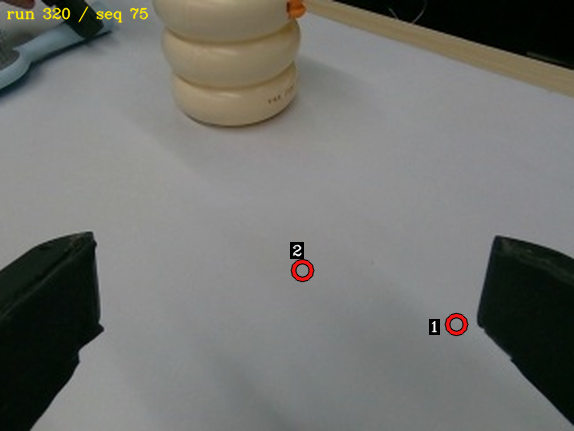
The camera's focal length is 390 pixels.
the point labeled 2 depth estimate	21 centimetres
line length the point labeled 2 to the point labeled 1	8 centimetres
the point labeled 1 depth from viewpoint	19 centimetres
